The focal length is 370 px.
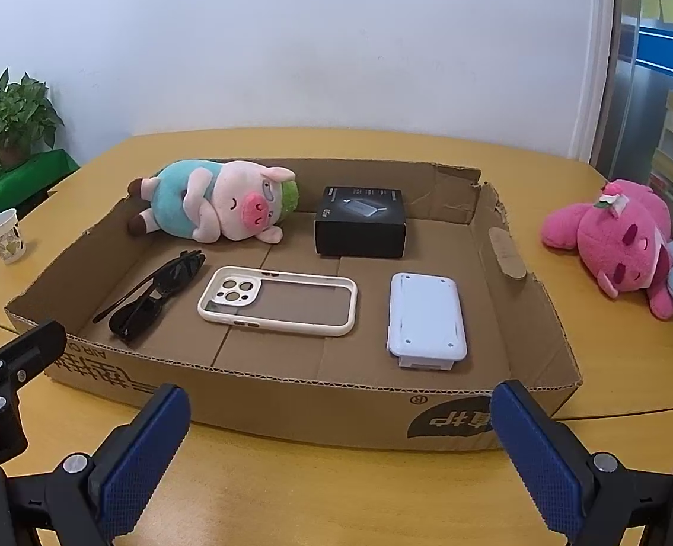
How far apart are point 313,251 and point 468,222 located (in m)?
0.219

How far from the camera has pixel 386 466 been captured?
0.753 feet

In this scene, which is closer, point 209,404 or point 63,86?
point 209,404

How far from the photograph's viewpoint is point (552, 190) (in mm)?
629

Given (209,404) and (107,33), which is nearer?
(209,404)

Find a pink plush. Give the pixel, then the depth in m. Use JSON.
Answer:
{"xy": [614, 235], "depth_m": 0.339}

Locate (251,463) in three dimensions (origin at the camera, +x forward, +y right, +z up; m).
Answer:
(0.229, -0.060, -0.135)

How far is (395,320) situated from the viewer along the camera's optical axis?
305 millimetres

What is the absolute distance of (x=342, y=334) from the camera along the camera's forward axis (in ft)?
1.056

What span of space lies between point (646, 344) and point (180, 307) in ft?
1.713

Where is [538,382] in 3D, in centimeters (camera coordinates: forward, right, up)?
(23.1, 14.9, -8.0)

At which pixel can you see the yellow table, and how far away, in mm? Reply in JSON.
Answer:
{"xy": [339, 519], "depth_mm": 198}

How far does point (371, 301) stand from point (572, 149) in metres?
0.858

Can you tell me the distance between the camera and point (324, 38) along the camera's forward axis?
0.758 meters

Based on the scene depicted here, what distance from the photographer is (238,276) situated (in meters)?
0.383

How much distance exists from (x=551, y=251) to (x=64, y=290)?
60.0cm

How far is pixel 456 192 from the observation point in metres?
0.460

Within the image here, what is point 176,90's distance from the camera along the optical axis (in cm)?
86.9

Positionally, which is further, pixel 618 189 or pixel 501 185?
pixel 501 185
